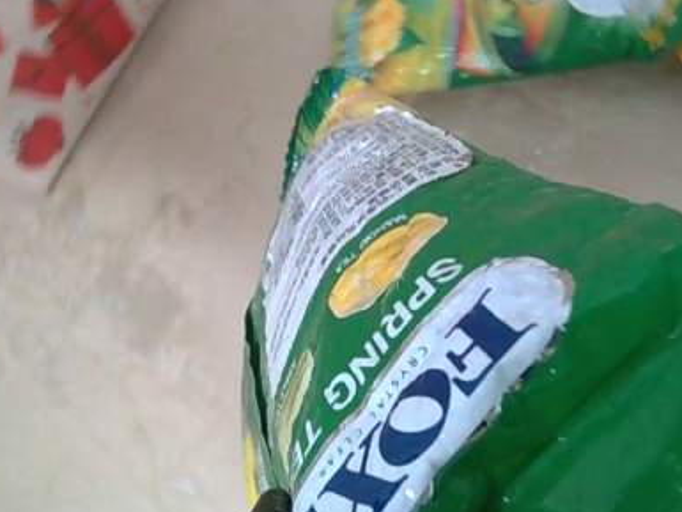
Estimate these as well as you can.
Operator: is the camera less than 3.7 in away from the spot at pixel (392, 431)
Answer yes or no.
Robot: yes
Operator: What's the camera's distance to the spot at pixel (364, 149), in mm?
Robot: The depth is 119 mm.
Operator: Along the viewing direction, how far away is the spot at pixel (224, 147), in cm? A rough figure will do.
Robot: Looks like 37 cm.
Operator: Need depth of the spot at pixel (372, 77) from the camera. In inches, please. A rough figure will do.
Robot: Around 12 in.
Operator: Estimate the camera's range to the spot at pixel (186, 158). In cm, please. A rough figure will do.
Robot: Roughly 38 cm from the viewpoint.
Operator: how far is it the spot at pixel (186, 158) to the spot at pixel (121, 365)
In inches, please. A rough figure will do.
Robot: I get 5 in.
